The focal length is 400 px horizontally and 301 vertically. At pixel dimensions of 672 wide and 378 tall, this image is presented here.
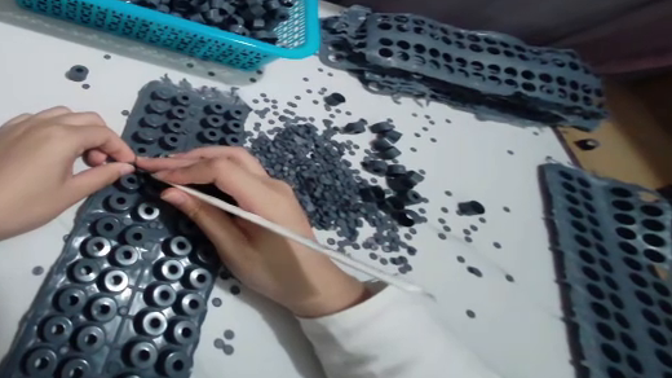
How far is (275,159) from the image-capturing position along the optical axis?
0.331 metres

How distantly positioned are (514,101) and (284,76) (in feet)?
0.855

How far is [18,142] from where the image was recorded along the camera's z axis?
17.1cm

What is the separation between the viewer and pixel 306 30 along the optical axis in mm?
337

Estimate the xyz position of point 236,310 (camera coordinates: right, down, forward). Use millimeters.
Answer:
(-59, 95, 273)

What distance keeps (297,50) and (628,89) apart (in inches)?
22.04

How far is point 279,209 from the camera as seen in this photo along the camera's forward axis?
9.61 inches

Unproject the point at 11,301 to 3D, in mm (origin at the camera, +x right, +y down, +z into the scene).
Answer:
(-160, 85, 193)

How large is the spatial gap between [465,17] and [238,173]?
46.0 centimetres

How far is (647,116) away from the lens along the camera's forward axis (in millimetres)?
713

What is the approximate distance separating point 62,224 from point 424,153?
1.087 feet

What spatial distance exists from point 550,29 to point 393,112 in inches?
11.07

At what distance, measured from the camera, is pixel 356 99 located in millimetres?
424

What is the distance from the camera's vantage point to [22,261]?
20.1 centimetres

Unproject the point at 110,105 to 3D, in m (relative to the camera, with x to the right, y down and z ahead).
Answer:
(-0.154, -0.072, 0.262)

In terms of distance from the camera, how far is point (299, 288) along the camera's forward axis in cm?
25.4

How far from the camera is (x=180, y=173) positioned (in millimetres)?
226

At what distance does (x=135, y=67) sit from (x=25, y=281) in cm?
21.3
